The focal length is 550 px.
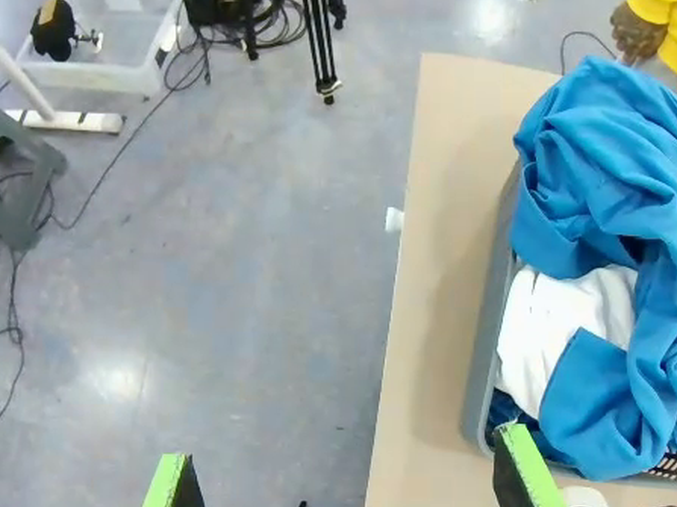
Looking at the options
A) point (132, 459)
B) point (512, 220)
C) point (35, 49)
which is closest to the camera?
point (512, 220)

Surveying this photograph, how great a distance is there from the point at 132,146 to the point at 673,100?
1.52 m

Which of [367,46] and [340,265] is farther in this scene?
[367,46]

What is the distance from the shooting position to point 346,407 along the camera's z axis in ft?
4.42

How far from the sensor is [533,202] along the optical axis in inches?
15.47

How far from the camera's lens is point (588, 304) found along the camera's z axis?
0.40 m

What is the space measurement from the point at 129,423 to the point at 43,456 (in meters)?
0.30

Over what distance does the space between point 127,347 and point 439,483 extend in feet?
3.73

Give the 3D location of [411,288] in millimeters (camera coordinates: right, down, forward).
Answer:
(73, 35, 545)

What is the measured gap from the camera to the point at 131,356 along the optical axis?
1399mm

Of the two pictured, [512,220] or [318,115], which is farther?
[318,115]

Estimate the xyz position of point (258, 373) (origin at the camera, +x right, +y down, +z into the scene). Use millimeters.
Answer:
(-208, 306, 1379)

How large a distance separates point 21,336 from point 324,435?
93.2 centimetres

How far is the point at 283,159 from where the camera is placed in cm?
155.2

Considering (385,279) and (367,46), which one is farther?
(367,46)

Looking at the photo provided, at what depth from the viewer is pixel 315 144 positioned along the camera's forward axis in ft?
5.13

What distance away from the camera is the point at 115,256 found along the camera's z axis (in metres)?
1.48

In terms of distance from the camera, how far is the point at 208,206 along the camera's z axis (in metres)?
1.52

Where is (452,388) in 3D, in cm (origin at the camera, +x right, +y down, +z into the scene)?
(11.1, 13.1, 51.5)

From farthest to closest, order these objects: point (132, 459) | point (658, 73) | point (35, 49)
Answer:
point (35, 49) → point (132, 459) → point (658, 73)

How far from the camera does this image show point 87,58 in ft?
5.48

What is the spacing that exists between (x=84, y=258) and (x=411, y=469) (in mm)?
1296

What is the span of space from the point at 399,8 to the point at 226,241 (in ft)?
3.17
